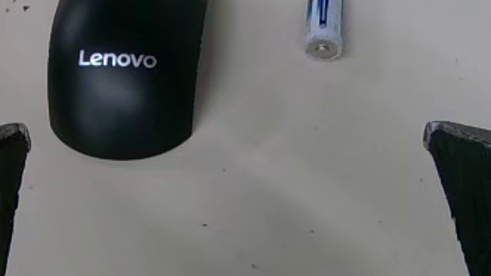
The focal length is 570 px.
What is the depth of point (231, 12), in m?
0.228
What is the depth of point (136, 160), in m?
0.193
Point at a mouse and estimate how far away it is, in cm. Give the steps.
Pixel: (127, 31)
Edges: (51, 31), (200, 54)
Span in the image = √((200 - 51)² + (54 - 31)²) = 151 px
Actual span ≈ 5.3 cm
Depth = focal length × actual span / span in the image = 570 × 5.3 / 151 = 20.0 cm
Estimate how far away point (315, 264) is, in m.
0.165
